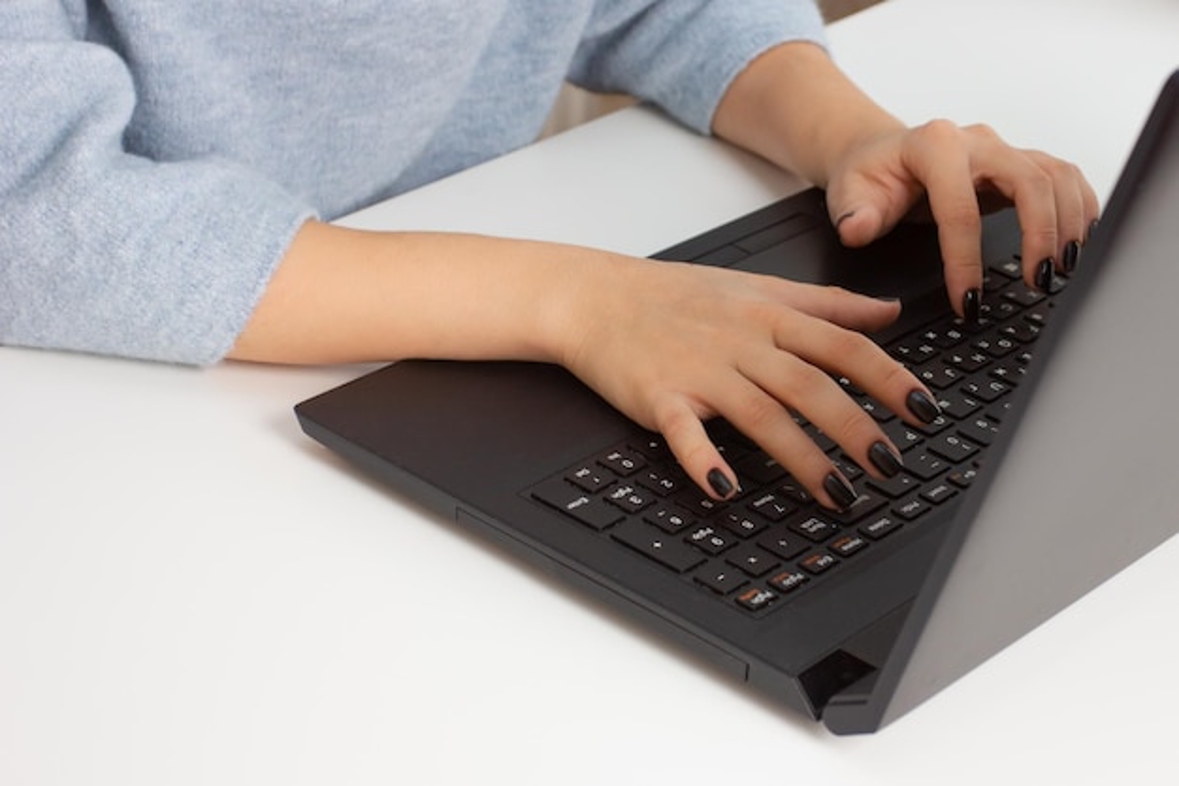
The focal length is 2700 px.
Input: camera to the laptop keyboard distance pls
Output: 1.50 m
